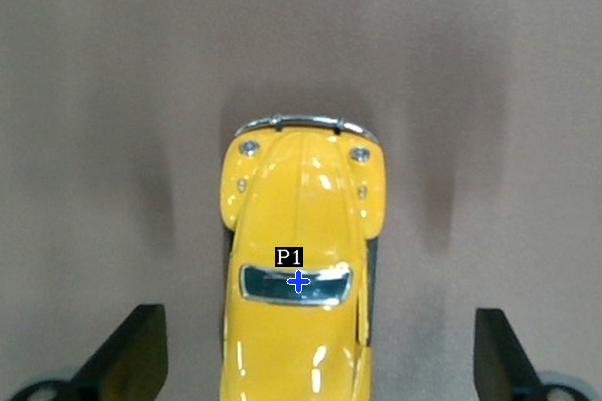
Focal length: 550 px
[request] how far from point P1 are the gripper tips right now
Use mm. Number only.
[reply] 32
